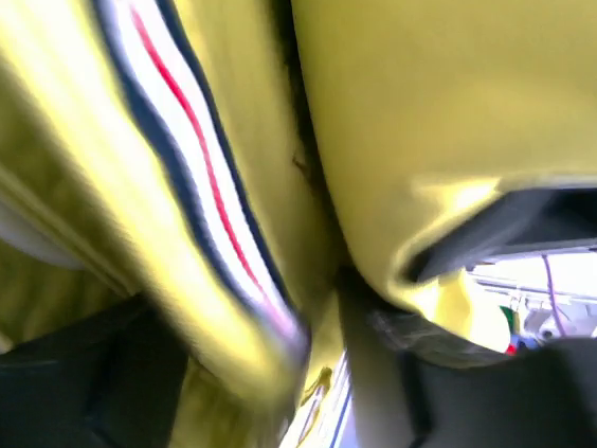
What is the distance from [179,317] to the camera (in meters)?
0.085

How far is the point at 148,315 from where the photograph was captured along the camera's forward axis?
0.099m

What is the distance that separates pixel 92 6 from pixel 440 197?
68 millimetres

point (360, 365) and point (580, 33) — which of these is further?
point (360, 365)

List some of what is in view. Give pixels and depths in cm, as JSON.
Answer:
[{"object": "trousers", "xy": [457, 97], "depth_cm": 7.8}]

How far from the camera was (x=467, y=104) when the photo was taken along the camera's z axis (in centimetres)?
7.7

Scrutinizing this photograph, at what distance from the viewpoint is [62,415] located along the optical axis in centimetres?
6.1

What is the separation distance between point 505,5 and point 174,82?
0.055 metres

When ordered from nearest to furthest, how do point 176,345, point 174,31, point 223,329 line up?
point 174,31 → point 223,329 → point 176,345

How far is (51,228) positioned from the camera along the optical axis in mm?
88

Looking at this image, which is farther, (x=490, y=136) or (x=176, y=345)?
(x=176, y=345)

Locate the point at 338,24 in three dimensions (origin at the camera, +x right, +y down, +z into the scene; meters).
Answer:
(0.008, -0.042, 0.088)

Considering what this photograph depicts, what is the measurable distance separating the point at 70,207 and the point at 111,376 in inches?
1.48

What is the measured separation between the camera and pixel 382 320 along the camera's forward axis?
0.094m

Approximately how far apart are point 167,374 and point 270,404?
30 millimetres

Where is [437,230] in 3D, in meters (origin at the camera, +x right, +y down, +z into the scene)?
(0.030, 0.001, 0.091)

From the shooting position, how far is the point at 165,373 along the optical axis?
113mm

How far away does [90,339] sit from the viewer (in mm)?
79
